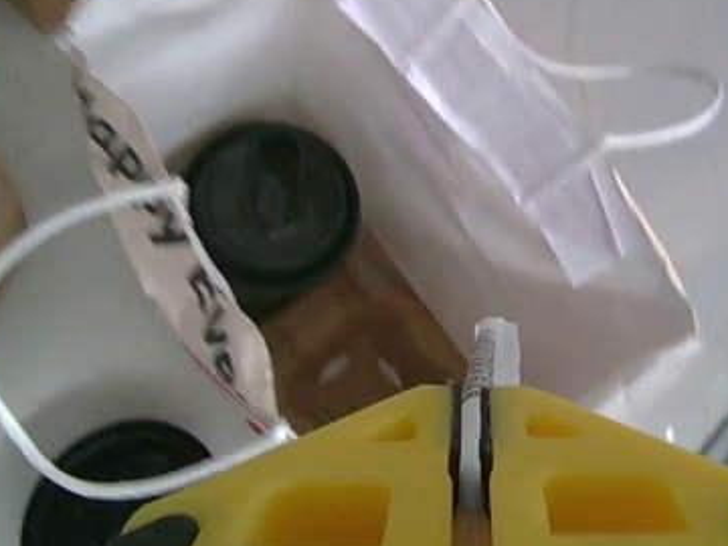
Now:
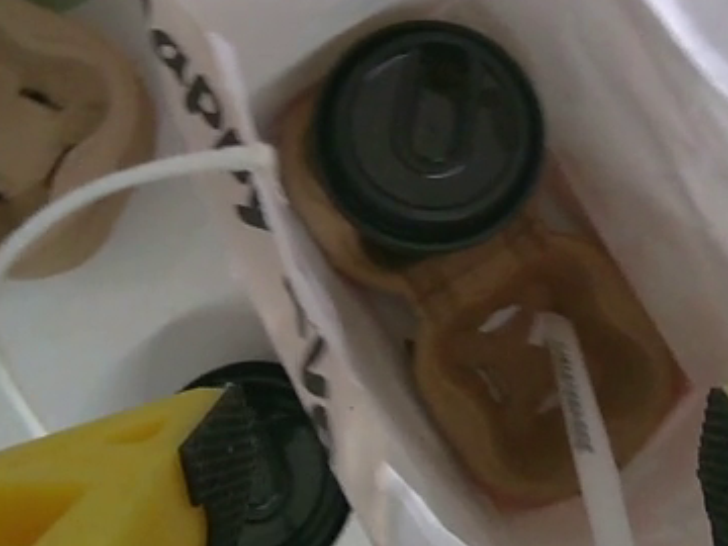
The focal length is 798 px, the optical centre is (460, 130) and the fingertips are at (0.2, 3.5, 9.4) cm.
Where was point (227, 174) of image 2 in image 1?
[143, 209]
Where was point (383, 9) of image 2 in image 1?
[231, 111]
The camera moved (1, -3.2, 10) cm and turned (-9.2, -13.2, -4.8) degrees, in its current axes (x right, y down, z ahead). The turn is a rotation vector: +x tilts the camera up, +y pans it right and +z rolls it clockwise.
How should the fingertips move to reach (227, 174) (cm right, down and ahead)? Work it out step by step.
In image 1: (143, 209)
Lens distortion: small
Corrected for the turn = (143, 209) rotated by (9.2, 13.2, 4.8) degrees = (342, 62)
Disparity in x = 342 - 227 = 115 px
Pixels from centre = 342 - 460 = -118 px
Depth = (focal length * move right - pixels from centre * move ahead) / disparity = (798 * 1 - (-118) * 10) / 115 = (798 - (-1180)) / 115 = 1978 / 115 = 17.2 cm
Right of the camera = (x - centre x) * depth / focal length = (227 - 460) * 17.2 / 798 = -5.0 cm
Down from the camera = (y - centre y) * depth / focal length = (174 - 130) * 17.2 / 798 = 0.9 cm
From the fingertips = (right, down, depth) - fingertips = (-5.0, 0.9, 17.2) - (0.2, 3.5, 9.4) = (-5.2, -2.6, 7.8) cm
Between the fingers? no
